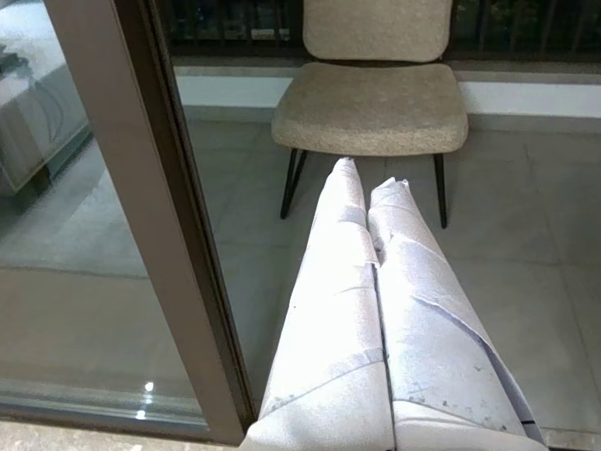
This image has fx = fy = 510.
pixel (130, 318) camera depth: 0.9 meters
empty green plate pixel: can't see any empty green plate
